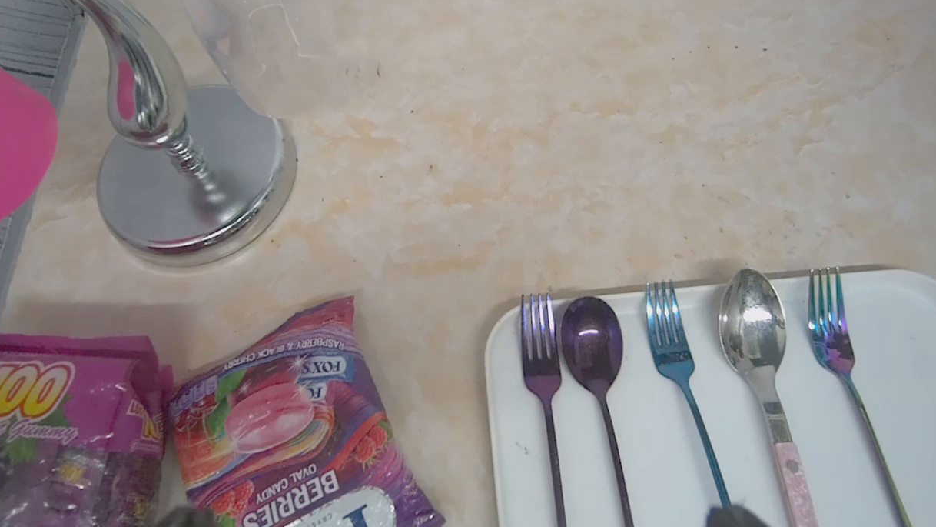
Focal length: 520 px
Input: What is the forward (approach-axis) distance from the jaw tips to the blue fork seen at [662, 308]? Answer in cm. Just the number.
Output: 20.8
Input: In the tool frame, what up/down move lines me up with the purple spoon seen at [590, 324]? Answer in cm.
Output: down 10.6
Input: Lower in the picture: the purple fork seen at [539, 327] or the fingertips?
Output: the fingertips
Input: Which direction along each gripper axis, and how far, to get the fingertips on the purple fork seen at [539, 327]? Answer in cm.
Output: right 6.3, down 11.2, forward 20.0
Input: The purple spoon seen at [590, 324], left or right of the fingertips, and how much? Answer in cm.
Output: right 9.3
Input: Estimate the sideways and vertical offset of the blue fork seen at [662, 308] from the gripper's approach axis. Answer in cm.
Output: right 14.2, down 10.3
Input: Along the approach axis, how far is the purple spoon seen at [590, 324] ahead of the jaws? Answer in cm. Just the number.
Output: 19.5
